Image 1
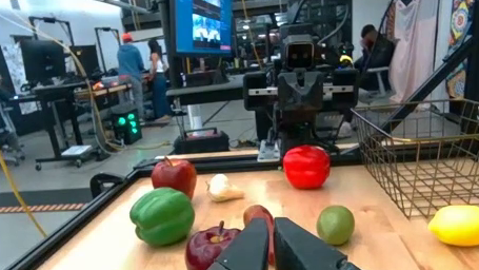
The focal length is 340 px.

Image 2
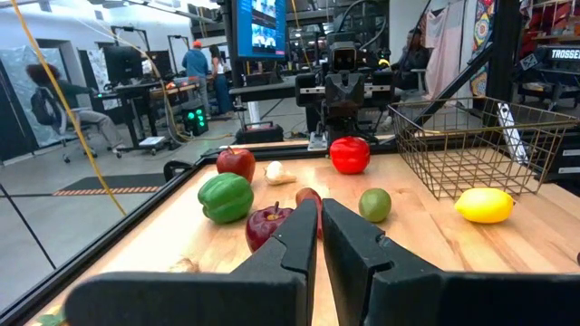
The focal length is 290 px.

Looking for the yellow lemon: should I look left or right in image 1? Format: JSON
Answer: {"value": "right"}
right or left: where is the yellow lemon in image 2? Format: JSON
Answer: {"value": "right"}
